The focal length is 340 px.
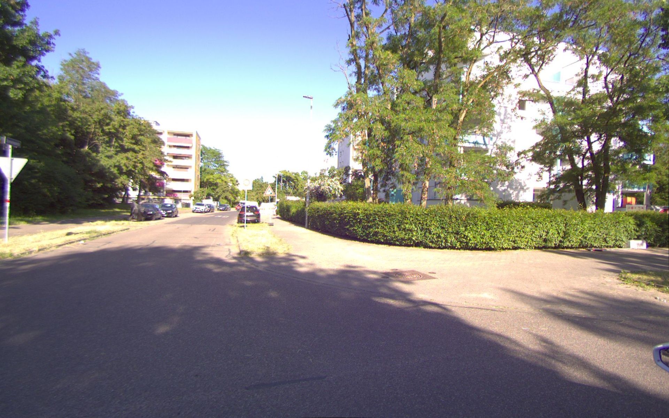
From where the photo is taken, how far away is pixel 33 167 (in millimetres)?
23529

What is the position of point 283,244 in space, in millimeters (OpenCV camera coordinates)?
(-2008, 1200, 12870)

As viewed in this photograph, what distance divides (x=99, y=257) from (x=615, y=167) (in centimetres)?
2455

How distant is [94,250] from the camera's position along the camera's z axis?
422 inches

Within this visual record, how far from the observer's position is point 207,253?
10849 mm

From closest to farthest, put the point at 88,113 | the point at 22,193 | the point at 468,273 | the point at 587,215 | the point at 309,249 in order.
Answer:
the point at 468,273 → the point at 309,249 → the point at 587,215 → the point at 22,193 → the point at 88,113

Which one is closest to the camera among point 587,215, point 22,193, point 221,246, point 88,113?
point 221,246

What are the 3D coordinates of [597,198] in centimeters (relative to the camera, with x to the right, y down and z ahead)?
(1611, -76, 2124)

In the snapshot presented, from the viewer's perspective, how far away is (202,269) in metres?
8.20

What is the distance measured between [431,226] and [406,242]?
1375 mm

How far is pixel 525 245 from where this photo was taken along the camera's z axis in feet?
43.0

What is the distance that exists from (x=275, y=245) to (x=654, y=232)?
57.1 feet

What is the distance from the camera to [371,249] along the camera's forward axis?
12160 mm

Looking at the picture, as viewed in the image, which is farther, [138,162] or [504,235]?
[138,162]

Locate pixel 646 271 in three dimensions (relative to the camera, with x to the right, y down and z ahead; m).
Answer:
(7.90, 1.46, 8.76)

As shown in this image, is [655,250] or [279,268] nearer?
[279,268]

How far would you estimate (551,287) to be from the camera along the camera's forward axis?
7.28 meters

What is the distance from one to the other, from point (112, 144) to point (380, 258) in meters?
40.1

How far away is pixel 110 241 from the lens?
13.1m

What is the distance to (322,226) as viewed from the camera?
782 inches

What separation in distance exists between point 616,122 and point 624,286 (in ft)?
52.2

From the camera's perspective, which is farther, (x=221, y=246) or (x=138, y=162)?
(x=138, y=162)

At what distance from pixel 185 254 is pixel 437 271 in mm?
7406
